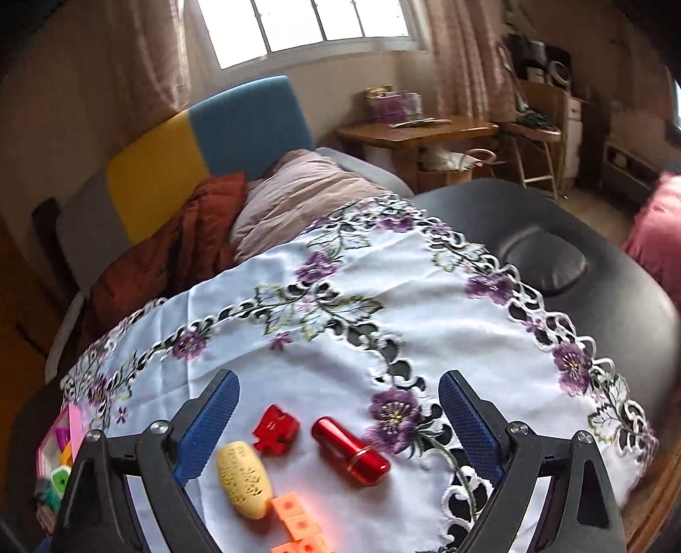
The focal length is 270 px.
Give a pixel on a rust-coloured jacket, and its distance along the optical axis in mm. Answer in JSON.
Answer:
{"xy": [176, 258], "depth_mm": 587}

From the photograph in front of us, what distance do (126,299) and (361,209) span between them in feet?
2.04

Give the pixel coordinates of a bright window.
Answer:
(306, 21)

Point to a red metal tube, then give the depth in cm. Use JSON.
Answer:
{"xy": [350, 451], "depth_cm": 16.3}

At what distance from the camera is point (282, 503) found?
0.14m

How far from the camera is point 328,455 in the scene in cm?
18.4

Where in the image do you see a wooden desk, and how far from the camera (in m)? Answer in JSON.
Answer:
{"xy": [418, 133], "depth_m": 0.783}

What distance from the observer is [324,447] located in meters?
0.18

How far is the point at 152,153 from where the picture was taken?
675 millimetres

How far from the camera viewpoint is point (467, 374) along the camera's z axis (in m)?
0.21

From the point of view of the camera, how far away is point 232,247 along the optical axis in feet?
1.96

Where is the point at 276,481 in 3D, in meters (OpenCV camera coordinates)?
(-0.055, 0.172, 0.170)

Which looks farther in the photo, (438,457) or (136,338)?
(136,338)

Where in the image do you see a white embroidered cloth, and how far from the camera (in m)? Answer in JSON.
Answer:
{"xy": [383, 332], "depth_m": 0.269}

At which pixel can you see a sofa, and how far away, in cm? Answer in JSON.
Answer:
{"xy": [202, 141], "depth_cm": 72.3}

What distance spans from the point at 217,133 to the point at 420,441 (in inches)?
37.77

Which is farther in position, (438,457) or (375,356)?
(375,356)

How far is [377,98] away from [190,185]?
2.981ft

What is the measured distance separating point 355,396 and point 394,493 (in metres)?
0.10

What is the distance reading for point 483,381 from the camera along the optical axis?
0.20 meters

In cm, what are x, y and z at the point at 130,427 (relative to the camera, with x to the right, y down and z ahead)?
(-27.3, 18.8, 21.9)

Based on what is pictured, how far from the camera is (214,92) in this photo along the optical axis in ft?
2.75

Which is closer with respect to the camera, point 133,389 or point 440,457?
point 440,457
